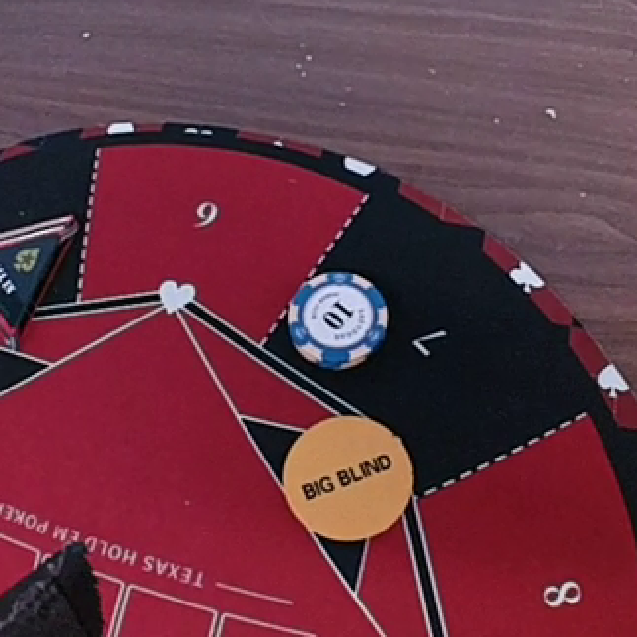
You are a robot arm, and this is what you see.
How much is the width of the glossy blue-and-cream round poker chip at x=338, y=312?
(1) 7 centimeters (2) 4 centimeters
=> 2
